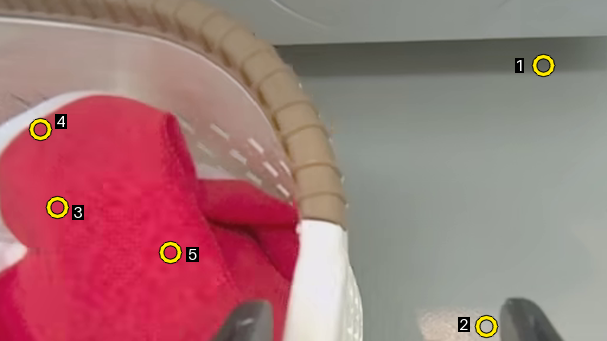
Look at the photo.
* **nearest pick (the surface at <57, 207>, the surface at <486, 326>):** surface at <57, 207>
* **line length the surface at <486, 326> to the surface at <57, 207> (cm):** 16.9
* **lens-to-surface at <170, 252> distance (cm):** 15.9
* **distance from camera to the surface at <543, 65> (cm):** 28.3
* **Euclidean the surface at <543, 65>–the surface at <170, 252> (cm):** 20.7
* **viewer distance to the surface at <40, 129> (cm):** 17.0
